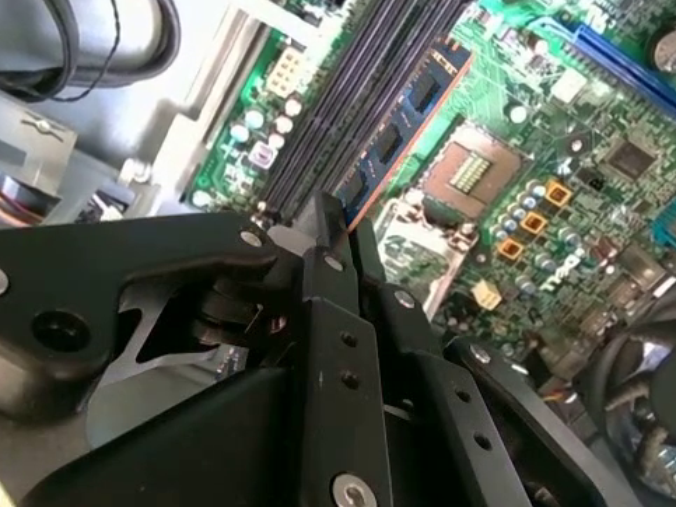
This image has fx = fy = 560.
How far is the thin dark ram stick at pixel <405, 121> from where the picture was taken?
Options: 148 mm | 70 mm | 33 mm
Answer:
148 mm
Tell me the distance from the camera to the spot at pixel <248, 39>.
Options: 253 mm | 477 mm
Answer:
253 mm
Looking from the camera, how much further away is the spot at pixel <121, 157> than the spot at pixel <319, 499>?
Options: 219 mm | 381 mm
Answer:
219 mm
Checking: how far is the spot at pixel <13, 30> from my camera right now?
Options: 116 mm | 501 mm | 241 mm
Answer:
241 mm
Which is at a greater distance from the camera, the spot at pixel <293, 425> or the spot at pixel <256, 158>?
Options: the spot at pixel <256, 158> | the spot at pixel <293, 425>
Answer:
the spot at pixel <256, 158>
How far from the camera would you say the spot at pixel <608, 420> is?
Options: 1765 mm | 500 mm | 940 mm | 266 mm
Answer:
266 mm
